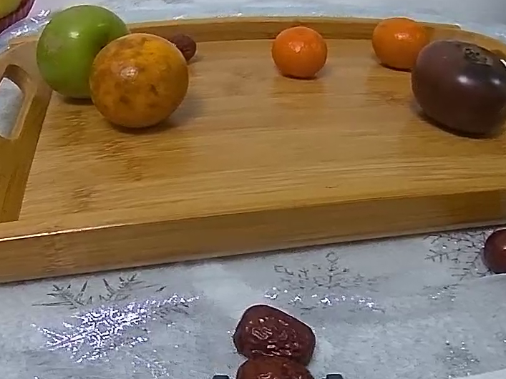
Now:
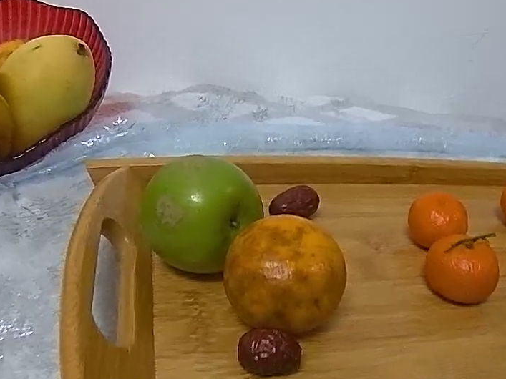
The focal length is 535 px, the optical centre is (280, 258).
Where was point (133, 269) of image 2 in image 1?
[32, 98]
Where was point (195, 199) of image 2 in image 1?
[74, 33]
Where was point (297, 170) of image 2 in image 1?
[187, 30]
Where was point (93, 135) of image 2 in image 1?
[21, 26]
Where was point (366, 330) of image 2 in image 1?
[215, 124]
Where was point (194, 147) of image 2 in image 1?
hidden
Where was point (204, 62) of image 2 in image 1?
out of view
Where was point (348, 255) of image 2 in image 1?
[216, 82]
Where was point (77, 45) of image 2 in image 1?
out of view
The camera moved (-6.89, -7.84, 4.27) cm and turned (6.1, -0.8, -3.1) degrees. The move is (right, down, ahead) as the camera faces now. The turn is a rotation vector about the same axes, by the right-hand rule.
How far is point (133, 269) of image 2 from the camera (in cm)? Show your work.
In image 1: (32, 98)
Lens distortion: too large to triangulate
Depth by eye ≈ 25.6 cm
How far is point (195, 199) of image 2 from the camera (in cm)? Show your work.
In image 1: (74, 33)
Lens distortion: too large to triangulate
Depth by eye ≈ 24.0 cm
